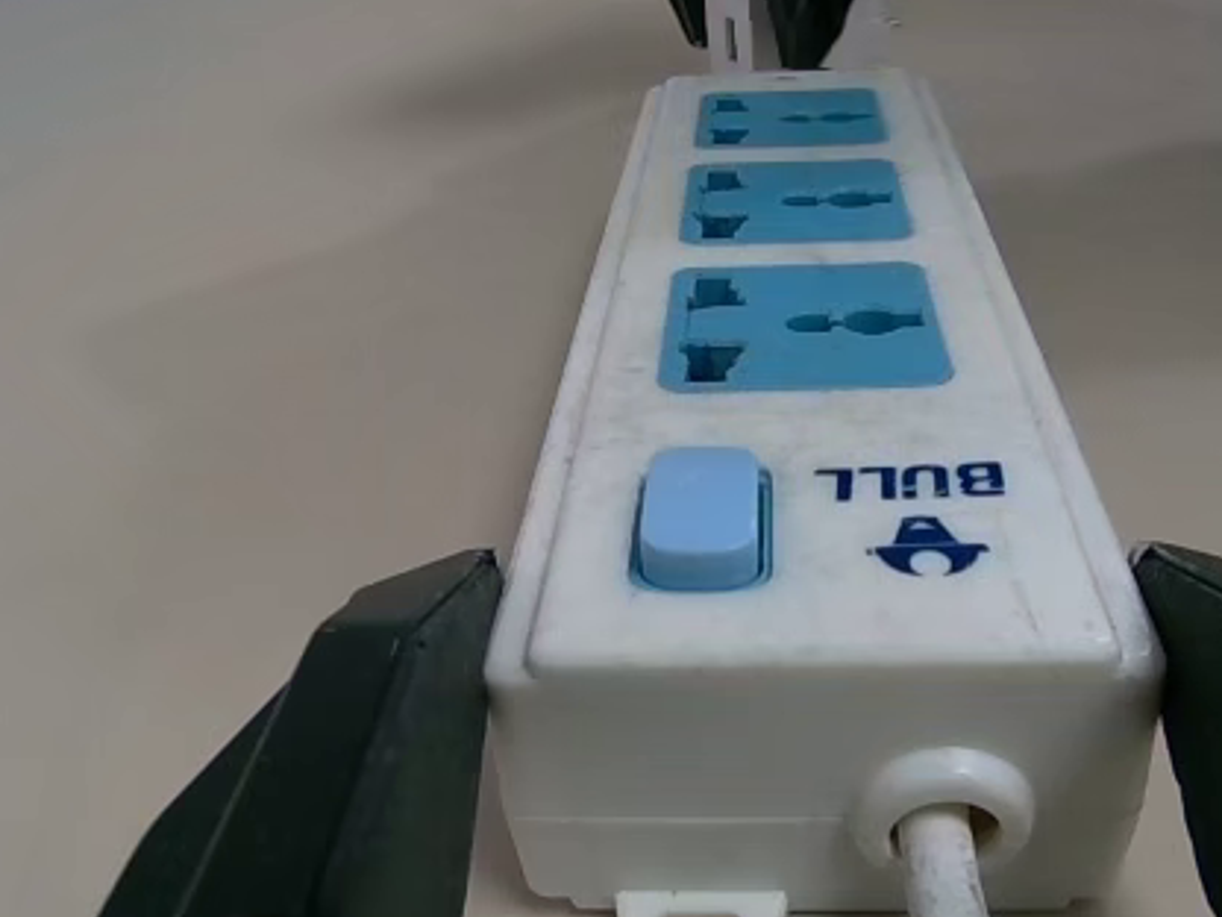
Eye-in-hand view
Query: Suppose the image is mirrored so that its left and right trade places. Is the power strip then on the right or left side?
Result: left
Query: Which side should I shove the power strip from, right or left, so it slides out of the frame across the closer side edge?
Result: left
